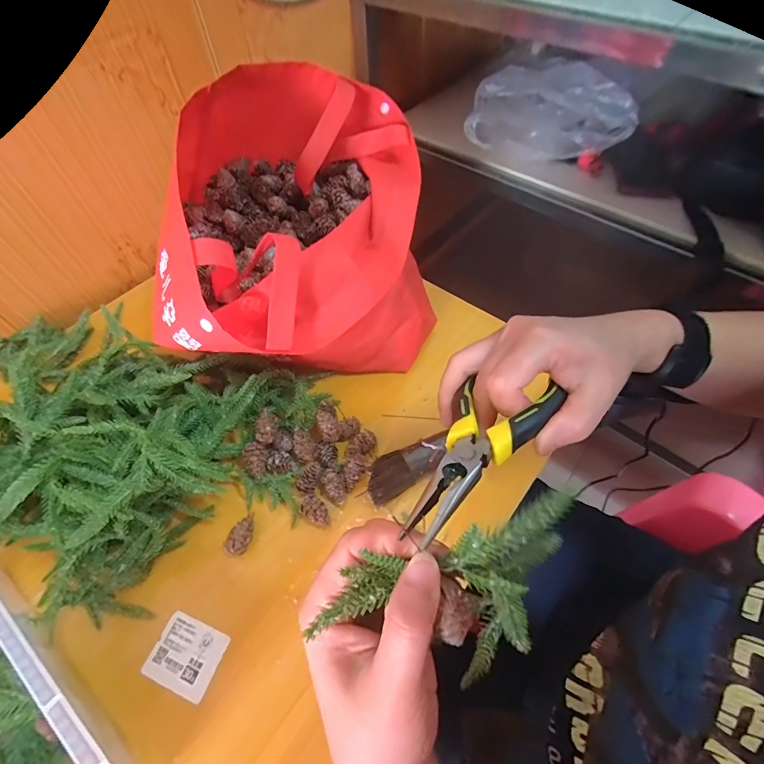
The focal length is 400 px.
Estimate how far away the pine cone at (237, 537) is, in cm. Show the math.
Edge pixels: (253, 514), (229, 554)
Real size parallel to the image plane: about 4.4 cm
Apparent size = sqrt((253 - 229)^2 + (554 - 514)^2) = 47 px
Depth = focal length * real size / apparent size = 400 * 4.4 / 47 = 37.4 cm
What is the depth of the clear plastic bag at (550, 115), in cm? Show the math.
Edge pixels: (465, 121), (638, 121)
Real size parallel to the image plane: about 25.3 cm
Apparent size = 638 - 465 = 173 px
Depth = focal length * real size / apparent size = 400 * 25.3 / 173 = 58.5 cm
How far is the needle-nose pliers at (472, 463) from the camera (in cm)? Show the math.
Edge pixels: (553, 380), (400, 539)
Real size parallel to the image plane: about 11.7 cm
Apparent size = sqrt((553 - 400)^2 + (539 - 380)^2) = 221 px
Depth = focal length * real size / apparent size = 400 * 11.7 / 221 = 21.2 cm
